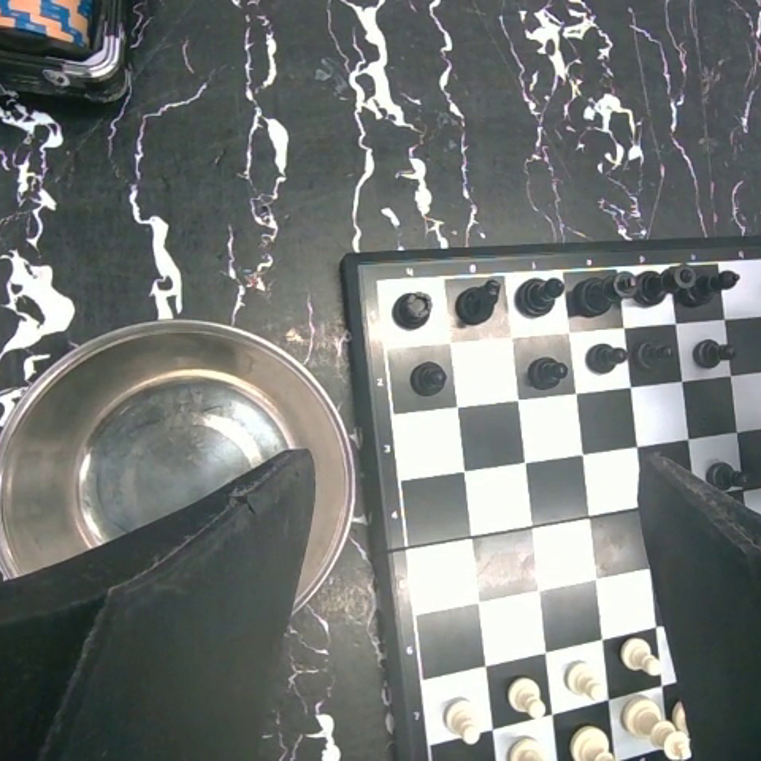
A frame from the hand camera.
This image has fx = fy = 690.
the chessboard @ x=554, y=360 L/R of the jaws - right
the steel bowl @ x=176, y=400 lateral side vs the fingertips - left
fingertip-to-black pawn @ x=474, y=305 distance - 19.2cm
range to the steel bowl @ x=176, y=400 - 30.6cm
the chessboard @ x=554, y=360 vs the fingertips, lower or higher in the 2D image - higher
